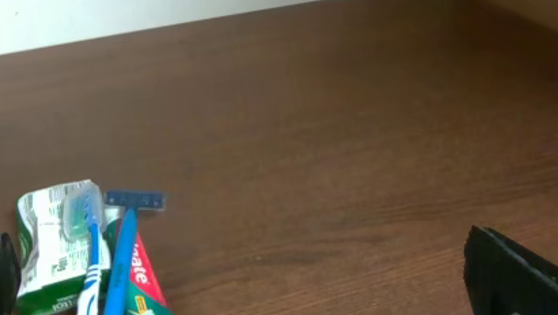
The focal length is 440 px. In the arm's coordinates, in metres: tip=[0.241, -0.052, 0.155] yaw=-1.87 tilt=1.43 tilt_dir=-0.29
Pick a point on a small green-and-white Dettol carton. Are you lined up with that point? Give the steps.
Small green-and-white Dettol carton: pixel (56, 257)
Spot straight below the gripper: below the picture
Error right in the picture ≈ -0.114 m
Error up in the picture ≈ 0.110 m
Picture right, in the arm's axes = (cos(yaw), sin(yaw)) = (cos(-1.87), sin(-1.87)) = (-0.295, -0.956)
Picture up, in the arm's axes = (-sin(yaw), cos(yaw)) = (0.956, -0.295)
Move = error right · picture right + error up · picture up = -0.114 · (-0.295, -0.956) + 0.110 · (0.956, -0.295) = (0.139, 0.077) m
Goal = tip + move = (0.241, -0.052) + (0.139, 0.077) = (0.380, 0.025) m
Length of the move = √(0.139² + 0.077²) = 0.159 m
Lined up (within 0.02 m)? 0.159 ≥ 0.02, so no
